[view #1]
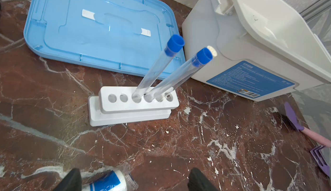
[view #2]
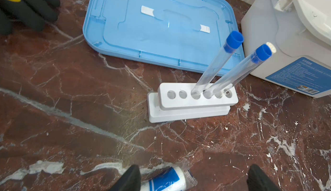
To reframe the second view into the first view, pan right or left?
Right
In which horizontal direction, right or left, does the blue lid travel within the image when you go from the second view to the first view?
Left
